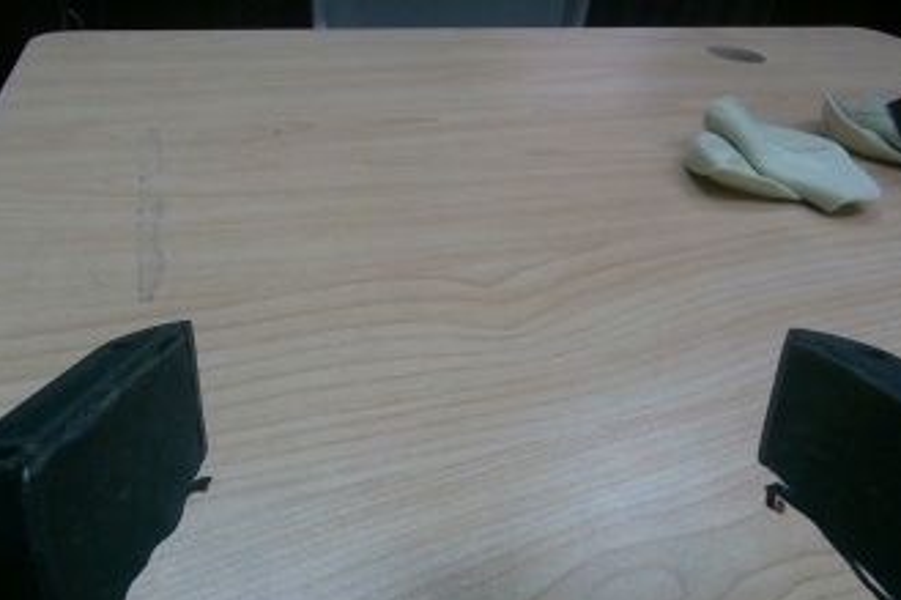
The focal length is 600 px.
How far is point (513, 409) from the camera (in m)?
0.179
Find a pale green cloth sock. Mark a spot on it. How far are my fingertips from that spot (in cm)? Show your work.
Where the fingertips would meet: at (478, 368), depth: about 11.4 cm
Pale green cloth sock: at (795, 157), depth: about 30.7 cm
Forward = object depth - fingertip depth = 30.7 - 11.4 = 19.3 cm
Right of the fingertips: about 18.2 cm
Down from the fingertips: about -9.7 cm
Straight-line distance = sqrt(forward^2 + right^2 + down^2) = sqrt(19.3^2 + 18.2^2 + (-9.7)^2) = 28.2 cm
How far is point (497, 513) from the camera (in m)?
0.151
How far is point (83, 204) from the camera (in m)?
0.258
